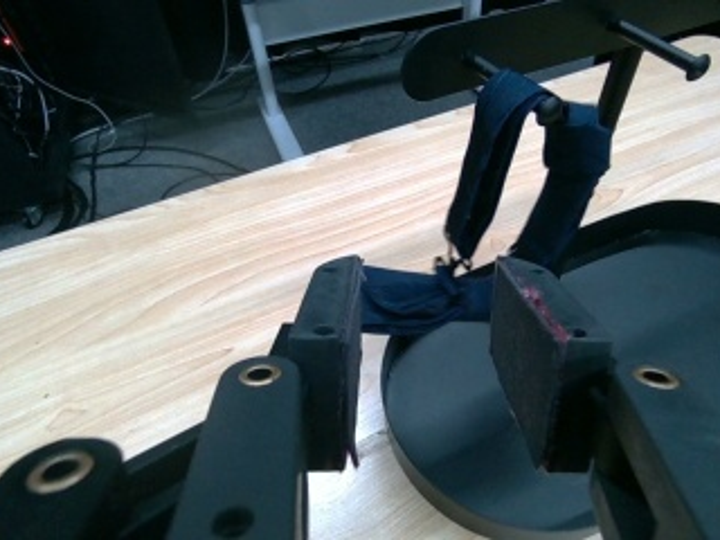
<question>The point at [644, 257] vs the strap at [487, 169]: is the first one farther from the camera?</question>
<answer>Yes.</answer>
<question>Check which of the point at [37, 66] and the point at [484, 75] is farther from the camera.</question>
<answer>The point at [37, 66].</answer>
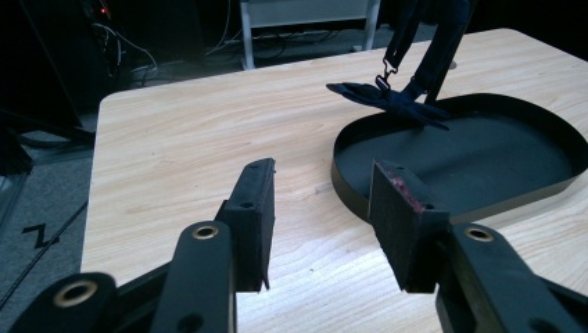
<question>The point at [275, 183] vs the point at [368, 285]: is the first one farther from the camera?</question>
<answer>Yes.</answer>
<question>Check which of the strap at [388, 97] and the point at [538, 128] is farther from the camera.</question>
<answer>The point at [538, 128].</answer>
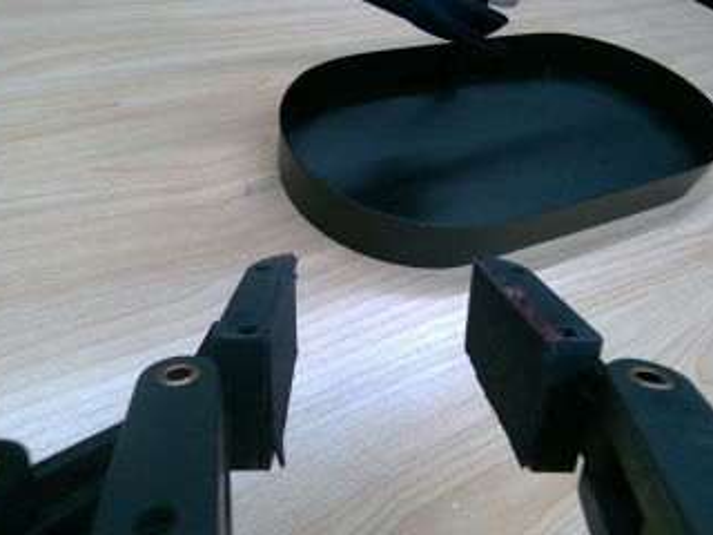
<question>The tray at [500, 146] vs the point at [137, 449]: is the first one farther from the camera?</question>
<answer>Yes.</answer>
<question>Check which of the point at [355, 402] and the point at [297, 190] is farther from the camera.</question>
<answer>The point at [297, 190].</answer>
